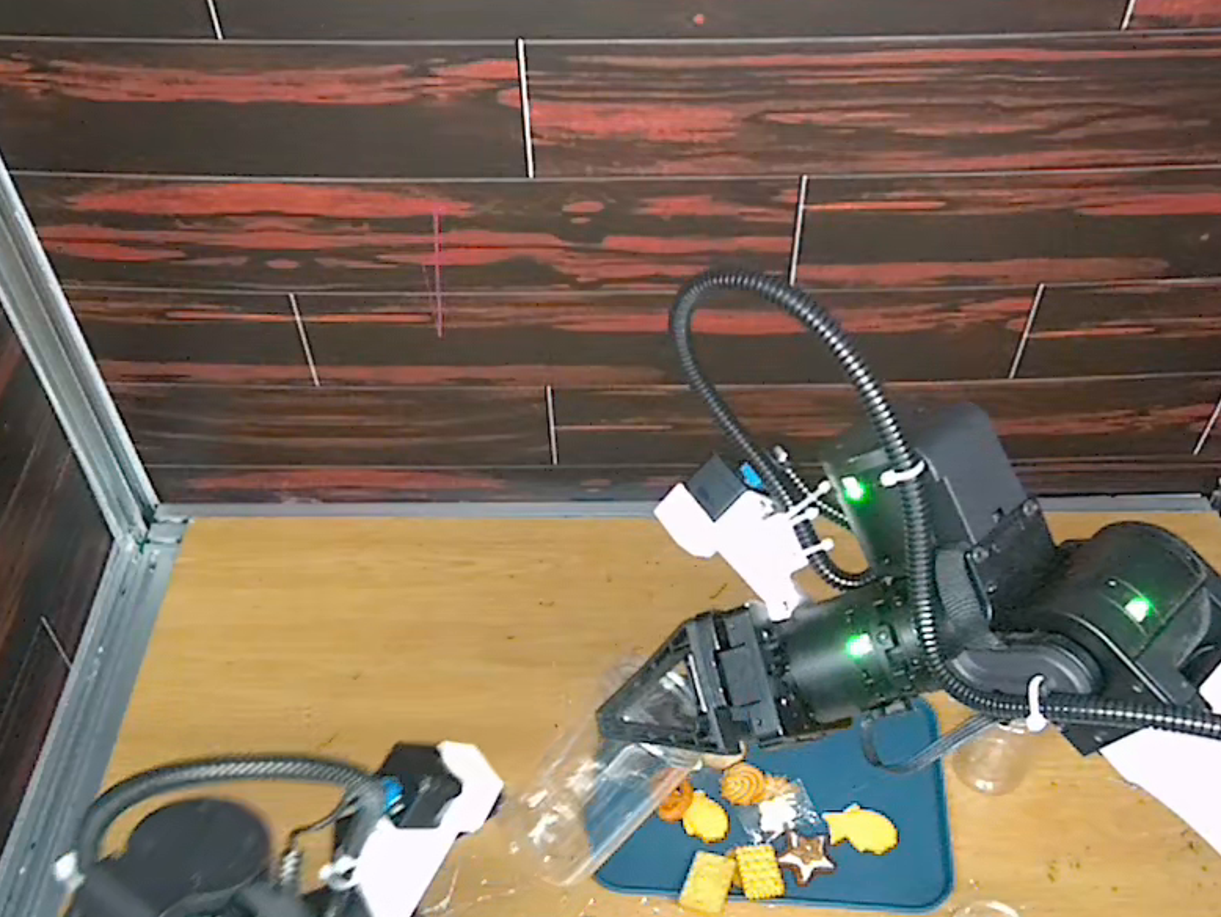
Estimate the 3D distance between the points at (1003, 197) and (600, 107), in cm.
34.3
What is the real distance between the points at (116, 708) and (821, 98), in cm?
82.1
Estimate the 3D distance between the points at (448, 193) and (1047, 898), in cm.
76.5
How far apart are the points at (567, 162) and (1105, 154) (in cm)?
43.4
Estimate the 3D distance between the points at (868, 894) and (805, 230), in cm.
56.5
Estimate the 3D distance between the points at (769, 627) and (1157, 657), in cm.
17.4
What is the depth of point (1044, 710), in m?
0.441
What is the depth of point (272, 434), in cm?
118.2
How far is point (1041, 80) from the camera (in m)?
0.891
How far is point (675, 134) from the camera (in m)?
0.918
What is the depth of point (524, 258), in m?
1.006
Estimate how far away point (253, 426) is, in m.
1.168
